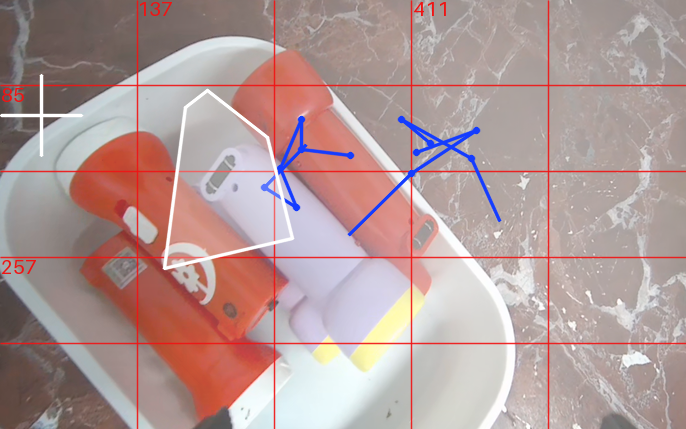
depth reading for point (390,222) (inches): 8
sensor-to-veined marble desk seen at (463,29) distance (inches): 13
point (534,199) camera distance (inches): 12
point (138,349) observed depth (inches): 9
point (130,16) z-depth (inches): 12
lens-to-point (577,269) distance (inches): 12
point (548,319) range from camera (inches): 12
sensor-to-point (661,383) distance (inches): 12
